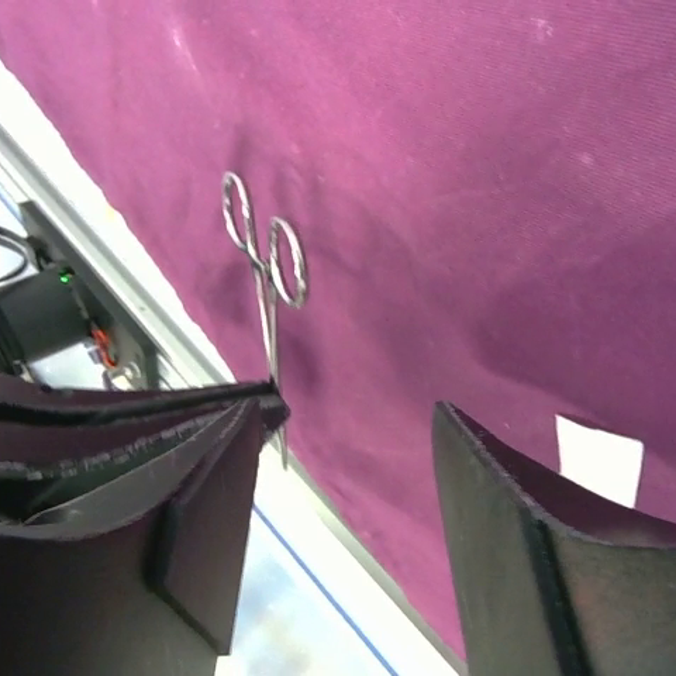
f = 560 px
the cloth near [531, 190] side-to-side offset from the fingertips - right 0.045 meters
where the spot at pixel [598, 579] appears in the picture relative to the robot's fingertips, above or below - below
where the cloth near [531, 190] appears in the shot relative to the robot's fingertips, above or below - above
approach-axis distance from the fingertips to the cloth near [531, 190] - 0.031 meters
